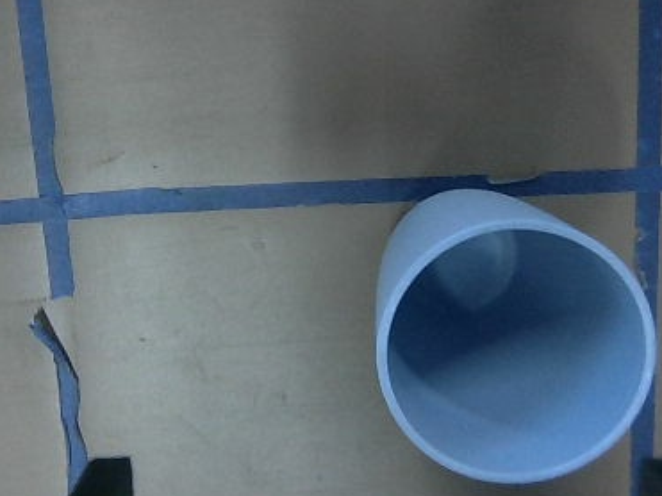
estimated 3D distance, point 213,457 to point 138,145 (centimeters): 13.7
closest to lens, point 213,457 or point 570,416: point 570,416
lens-to-point 450,11 distance (centimeters): 31.6
lens-to-point 407,207 distance (centimeters): 33.5
depth at point 138,145 (centimeters): 32.7
point 122,211 z distance from camera (centimeters): 33.3
